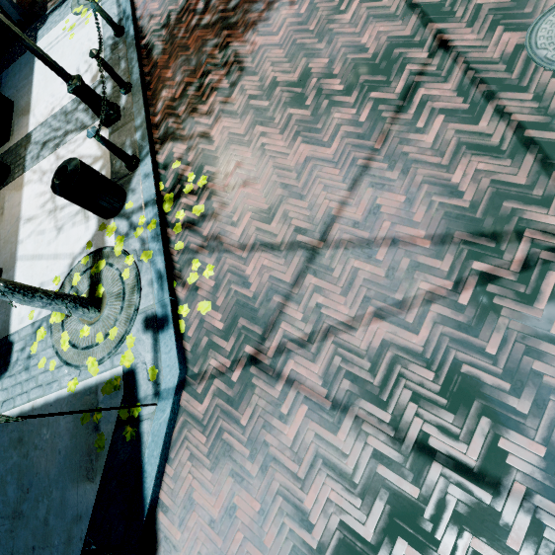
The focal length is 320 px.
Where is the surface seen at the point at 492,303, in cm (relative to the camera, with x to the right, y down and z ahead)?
(193, 23, 293)

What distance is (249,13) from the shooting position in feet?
17.9

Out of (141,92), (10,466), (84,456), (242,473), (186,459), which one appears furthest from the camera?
(141,92)

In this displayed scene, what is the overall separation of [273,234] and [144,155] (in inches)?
116

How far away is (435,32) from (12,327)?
776cm

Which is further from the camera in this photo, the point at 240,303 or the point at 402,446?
the point at 240,303

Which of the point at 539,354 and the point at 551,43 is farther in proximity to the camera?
the point at 551,43

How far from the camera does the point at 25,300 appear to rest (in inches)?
146

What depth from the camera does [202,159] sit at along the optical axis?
488cm

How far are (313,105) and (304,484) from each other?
4.55 metres

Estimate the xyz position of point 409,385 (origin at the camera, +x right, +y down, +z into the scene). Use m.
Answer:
(1.21, 0.99, 2.99)

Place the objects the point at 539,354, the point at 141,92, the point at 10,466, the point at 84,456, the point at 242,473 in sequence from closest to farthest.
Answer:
1. the point at 539,354
2. the point at 242,473
3. the point at 84,456
4. the point at 10,466
5. the point at 141,92

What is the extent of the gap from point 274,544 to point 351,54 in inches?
230

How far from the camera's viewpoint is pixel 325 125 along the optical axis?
4163 millimetres

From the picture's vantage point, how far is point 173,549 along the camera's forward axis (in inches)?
134

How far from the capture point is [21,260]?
19.1 feet

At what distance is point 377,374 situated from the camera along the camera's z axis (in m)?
3.11

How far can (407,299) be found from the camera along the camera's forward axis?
10.5 feet

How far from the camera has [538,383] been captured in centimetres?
266

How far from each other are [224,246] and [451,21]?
13.0ft

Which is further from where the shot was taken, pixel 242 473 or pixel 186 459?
pixel 186 459

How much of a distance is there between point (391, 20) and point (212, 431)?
571 cm

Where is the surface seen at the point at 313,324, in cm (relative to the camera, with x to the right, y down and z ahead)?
(39, 51, 349)
